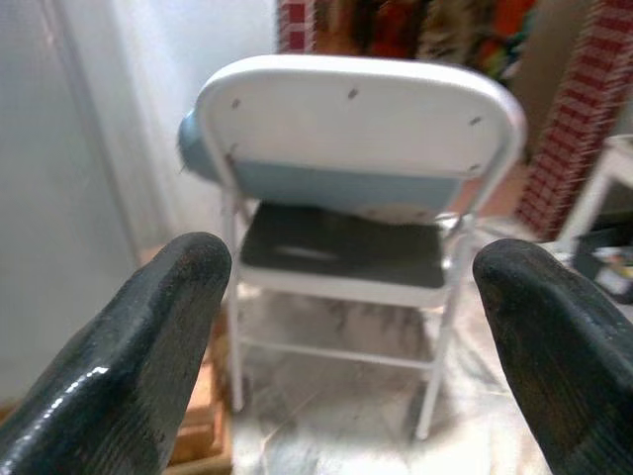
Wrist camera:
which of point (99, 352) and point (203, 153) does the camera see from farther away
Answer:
Point (203, 153)
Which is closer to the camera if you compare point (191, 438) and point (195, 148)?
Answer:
Point (195, 148)
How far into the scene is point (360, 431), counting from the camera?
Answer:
0.868 meters
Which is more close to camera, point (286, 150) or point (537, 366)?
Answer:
Point (537, 366)
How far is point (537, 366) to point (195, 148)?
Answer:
0.649 meters
